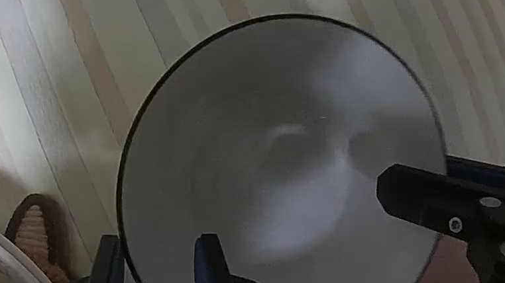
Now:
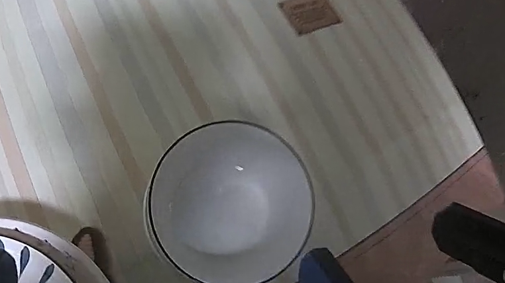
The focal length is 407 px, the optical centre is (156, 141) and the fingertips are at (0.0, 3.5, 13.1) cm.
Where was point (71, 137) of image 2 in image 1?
[15, 56]
